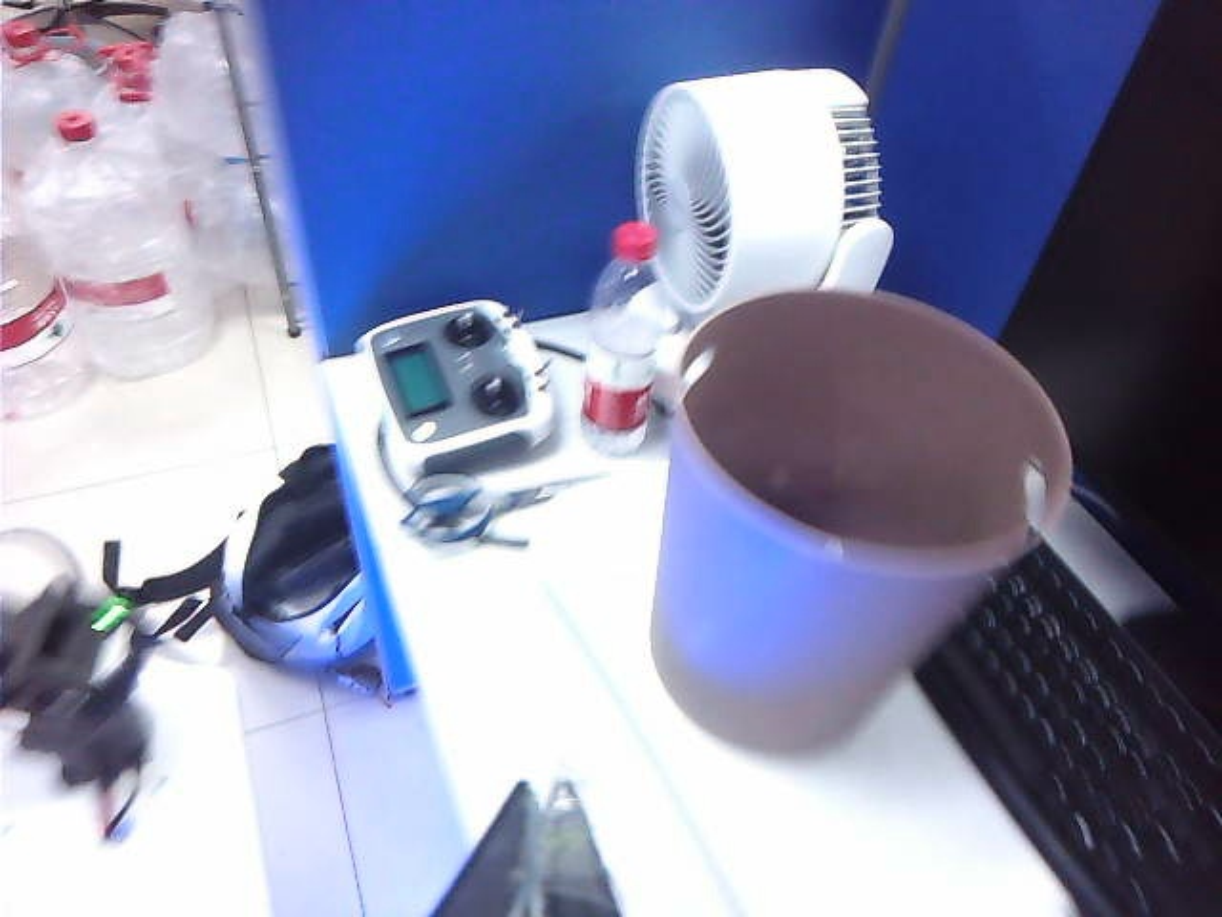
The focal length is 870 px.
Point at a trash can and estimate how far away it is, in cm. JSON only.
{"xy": [860, 438], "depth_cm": 57.6}
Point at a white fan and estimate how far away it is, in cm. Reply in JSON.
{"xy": [757, 163], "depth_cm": 68.9}
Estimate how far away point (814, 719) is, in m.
0.533
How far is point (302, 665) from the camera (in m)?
1.378
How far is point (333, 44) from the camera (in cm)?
67.6
